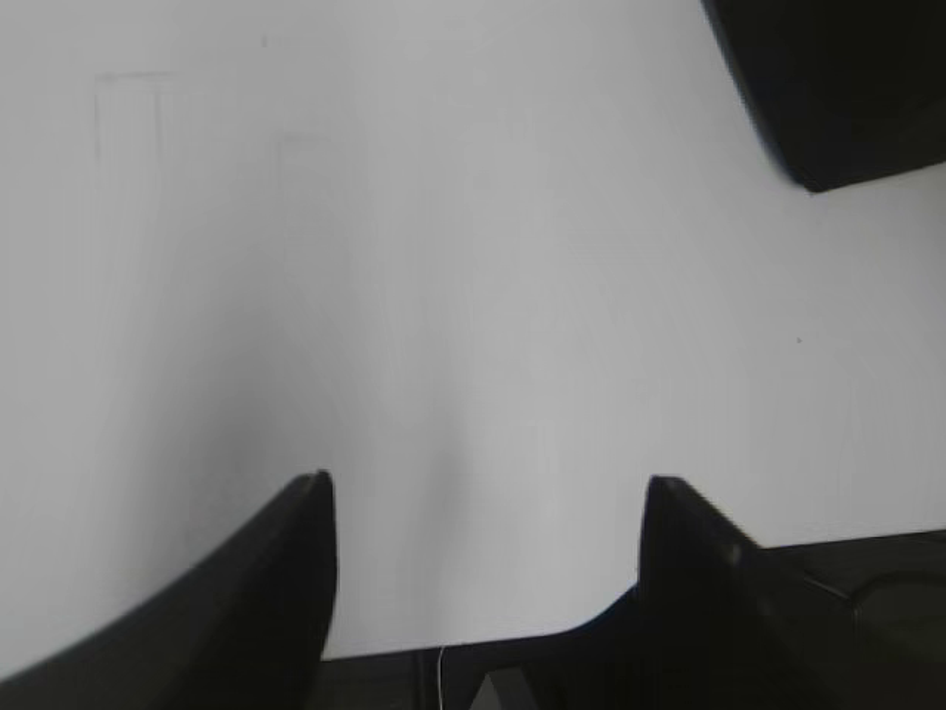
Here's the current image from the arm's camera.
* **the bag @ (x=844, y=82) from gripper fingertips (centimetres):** 24.0
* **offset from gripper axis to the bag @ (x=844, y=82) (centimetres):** 13.4 to the right, 6.5 up
